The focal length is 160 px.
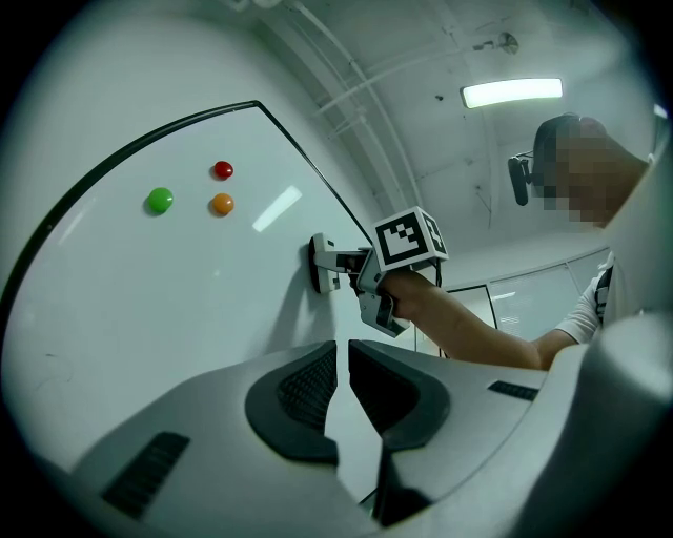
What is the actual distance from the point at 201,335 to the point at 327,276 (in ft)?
0.682

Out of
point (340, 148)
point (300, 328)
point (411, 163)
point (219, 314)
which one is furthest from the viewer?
point (411, 163)

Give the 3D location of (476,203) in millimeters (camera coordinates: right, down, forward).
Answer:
(2251, -1037, 1991)

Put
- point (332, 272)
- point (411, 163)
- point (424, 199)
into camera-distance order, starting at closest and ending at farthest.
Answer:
point (332, 272) < point (411, 163) < point (424, 199)

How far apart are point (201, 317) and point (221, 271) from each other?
60mm

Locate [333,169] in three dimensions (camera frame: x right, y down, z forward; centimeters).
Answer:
(-3.8, -88.6, 131.1)

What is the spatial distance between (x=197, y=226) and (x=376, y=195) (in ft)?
7.935

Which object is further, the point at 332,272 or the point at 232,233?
the point at 332,272

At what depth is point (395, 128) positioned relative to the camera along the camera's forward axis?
149.1 cm

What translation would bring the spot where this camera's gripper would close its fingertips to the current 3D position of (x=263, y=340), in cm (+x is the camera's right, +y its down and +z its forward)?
(-10.9, 4.7, 8.3)

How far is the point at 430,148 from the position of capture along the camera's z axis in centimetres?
156.6

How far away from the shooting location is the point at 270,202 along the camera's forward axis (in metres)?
0.254

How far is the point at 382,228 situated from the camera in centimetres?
18.7

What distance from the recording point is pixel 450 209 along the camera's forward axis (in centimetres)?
220.9

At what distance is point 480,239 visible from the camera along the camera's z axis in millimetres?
1988

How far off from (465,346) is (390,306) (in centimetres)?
11.1

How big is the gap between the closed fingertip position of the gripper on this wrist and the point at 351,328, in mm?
272

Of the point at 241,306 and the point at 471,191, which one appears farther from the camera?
the point at 471,191

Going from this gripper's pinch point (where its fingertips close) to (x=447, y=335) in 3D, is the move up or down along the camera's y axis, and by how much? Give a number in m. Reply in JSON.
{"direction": "down", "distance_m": 0.034}

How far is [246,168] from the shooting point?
8.77 inches

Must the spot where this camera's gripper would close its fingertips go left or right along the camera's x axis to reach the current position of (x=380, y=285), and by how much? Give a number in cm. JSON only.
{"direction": "right", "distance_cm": 4.5}

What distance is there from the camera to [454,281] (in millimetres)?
1975

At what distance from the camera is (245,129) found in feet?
0.743

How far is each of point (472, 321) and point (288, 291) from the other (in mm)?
264

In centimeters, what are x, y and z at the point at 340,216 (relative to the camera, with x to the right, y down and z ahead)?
(0.6, -14.2, 43.6)

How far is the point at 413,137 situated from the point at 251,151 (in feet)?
7.129

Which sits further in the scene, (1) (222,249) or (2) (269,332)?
(2) (269,332)
